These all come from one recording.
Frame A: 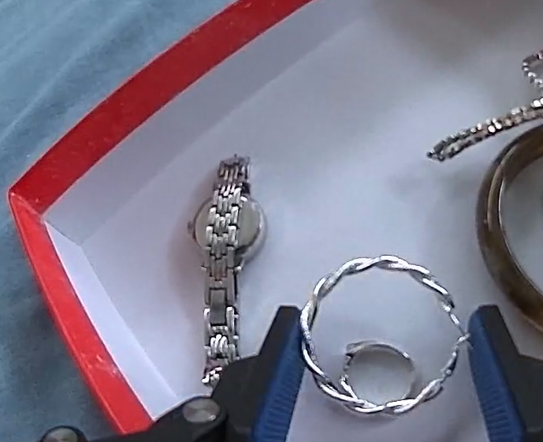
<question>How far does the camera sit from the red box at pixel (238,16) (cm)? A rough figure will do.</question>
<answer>15cm</answer>
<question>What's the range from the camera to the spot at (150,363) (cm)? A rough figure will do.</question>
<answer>13cm</answer>
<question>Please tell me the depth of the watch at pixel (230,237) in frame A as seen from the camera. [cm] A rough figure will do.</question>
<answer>14cm</answer>
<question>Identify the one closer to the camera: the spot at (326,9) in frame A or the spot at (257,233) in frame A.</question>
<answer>The spot at (257,233) in frame A</answer>
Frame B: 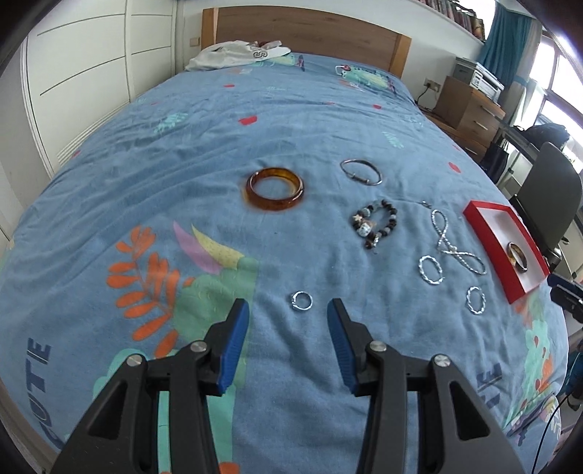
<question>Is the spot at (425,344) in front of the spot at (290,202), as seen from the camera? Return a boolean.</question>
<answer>True</answer>
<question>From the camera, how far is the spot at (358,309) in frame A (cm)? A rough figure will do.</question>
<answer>13cm</answer>
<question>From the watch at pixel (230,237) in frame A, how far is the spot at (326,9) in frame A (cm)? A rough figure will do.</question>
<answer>9cm</answer>
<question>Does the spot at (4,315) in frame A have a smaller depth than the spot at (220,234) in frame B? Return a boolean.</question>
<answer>True</answer>
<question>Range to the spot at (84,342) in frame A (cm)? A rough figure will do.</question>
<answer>11cm</answer>
